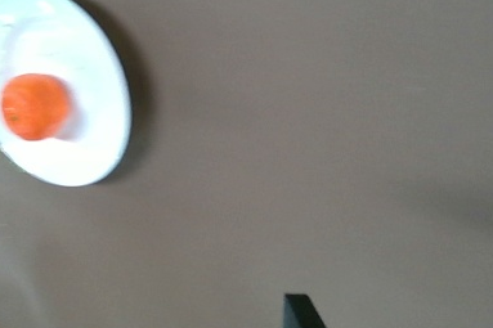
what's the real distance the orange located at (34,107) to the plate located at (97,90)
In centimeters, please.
Just about 6.8 centimeters.
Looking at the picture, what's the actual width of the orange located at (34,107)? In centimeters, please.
roughly 7.8 centimeters
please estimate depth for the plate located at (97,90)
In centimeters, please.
Somewhere near 53.3 centimeters.
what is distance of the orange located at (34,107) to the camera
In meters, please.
0.524 meters.
